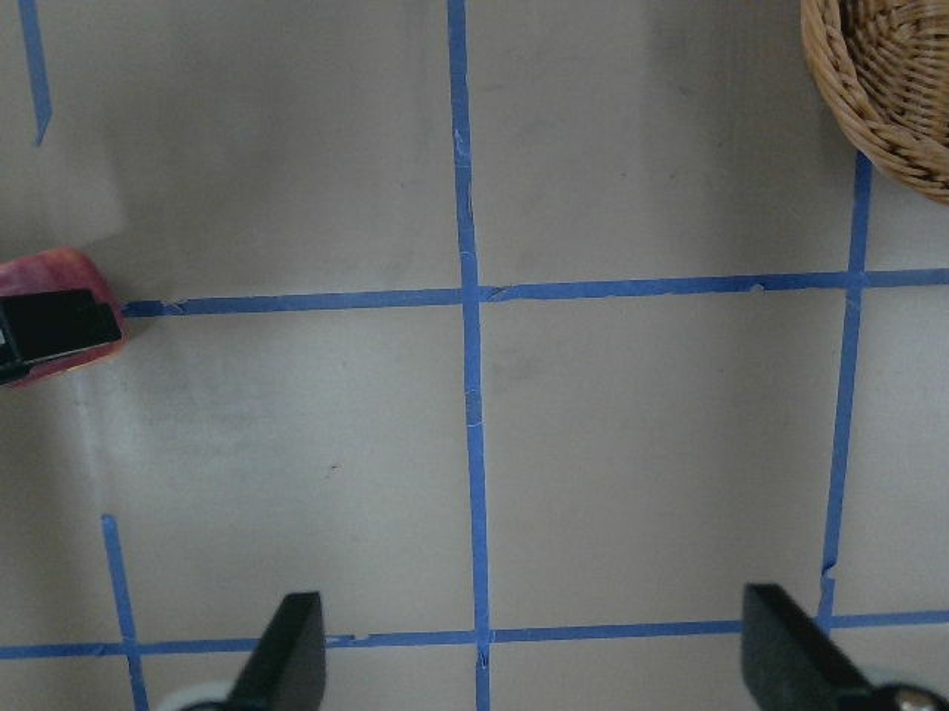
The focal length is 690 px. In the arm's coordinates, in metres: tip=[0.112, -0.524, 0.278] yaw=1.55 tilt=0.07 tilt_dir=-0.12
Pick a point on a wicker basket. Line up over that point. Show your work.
Wicker basket: pixel (878, 52)
Spot straight below the gripper: (500, 376)
Error right in the picture ≈ 0.212 m
Error up in the picture ≈ 0.186 m
Picture right, in the arm's axes = (cos(yaw), sin(yaw)) = (cos(1.55), sin(1.55)) = (0.021, 1.000)
Picture up, in the arm's axes = (-sin(yaw), cos(yaw)) = (-1.000, 0.021)
Move = error right · picture right + error up · picture up = 0.212 · (0.021, 1.000) + 0.186 · (-1.000, 0.021) = (-0.182, 0.216) m
New position = tip + move = (0.112, -0.524) + (-0.182, 0.216) = (-0.070, -0.308) m
Distance to move = √((-0.182)² + 0.216²) = 0.282 m
Lined up before moving (within 0.02 m)? 0.282 ≥ 0.02, so no
